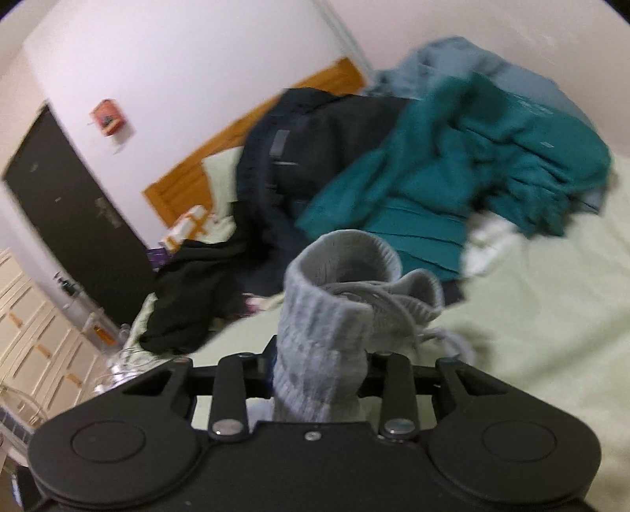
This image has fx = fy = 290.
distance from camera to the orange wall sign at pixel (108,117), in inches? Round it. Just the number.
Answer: 48
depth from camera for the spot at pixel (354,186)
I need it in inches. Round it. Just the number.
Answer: 17
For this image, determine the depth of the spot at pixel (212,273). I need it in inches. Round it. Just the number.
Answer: 25
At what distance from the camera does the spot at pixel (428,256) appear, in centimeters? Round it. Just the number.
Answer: 37
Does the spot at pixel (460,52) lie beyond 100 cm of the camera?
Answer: no
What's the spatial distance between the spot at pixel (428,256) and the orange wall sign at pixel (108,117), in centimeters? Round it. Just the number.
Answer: 182
